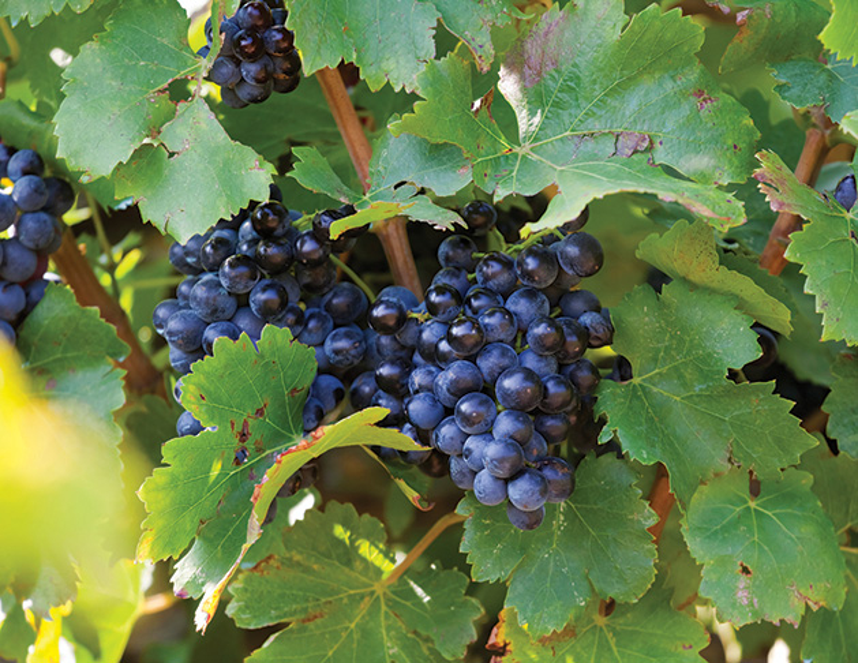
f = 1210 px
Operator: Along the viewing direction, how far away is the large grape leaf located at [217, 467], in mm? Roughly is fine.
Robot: 455 mm
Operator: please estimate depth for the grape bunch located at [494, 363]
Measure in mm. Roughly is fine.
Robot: 440 mm
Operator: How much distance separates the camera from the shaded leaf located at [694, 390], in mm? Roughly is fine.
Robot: 462 mm
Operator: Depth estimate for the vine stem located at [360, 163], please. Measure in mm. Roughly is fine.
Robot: 502 mm
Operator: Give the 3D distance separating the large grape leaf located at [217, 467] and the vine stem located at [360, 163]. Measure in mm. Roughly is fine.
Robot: 139 mm
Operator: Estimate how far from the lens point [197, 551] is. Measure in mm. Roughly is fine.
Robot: 462 mm
